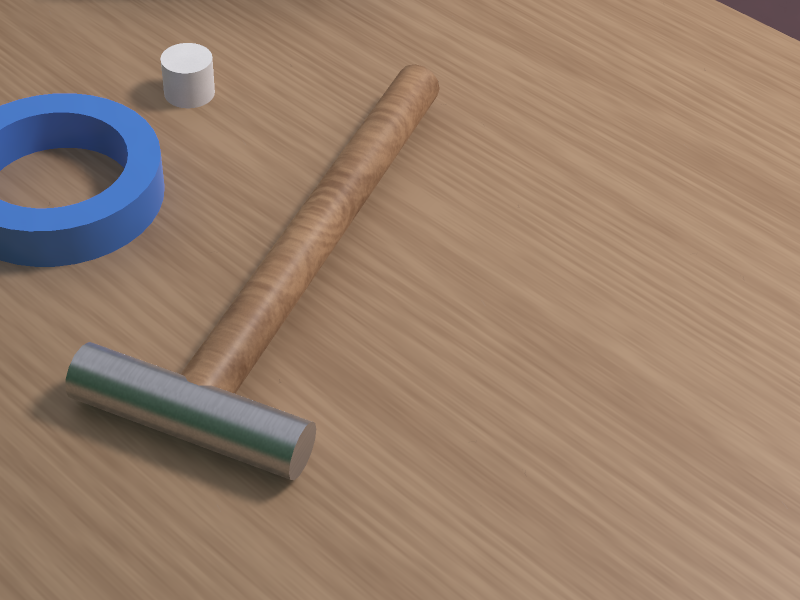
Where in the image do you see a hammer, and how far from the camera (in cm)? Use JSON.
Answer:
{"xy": [258, 312], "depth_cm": 64.4}

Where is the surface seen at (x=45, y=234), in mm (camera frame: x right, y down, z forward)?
(-171, -32, 679)

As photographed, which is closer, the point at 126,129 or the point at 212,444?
the point at 212,444

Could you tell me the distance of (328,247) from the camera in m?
0.689

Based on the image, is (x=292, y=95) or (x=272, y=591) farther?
(x=292, y=95)

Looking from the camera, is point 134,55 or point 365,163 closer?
point 365,163

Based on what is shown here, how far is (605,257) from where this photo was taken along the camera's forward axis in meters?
0.714

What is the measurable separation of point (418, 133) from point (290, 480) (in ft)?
0.813

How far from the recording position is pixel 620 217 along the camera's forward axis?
73.5 centimetres

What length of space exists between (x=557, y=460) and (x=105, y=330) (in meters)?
0.221

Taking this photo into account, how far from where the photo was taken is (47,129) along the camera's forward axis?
2.454 ft

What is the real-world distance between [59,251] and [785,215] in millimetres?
375

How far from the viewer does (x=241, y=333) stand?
634mm

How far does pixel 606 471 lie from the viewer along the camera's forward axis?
61.8 centimetres

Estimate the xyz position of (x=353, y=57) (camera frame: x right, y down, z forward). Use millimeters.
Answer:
(-27, -143, 826)

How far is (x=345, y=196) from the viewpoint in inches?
27.72

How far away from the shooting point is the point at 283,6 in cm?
86.0

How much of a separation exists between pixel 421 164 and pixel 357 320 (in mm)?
122
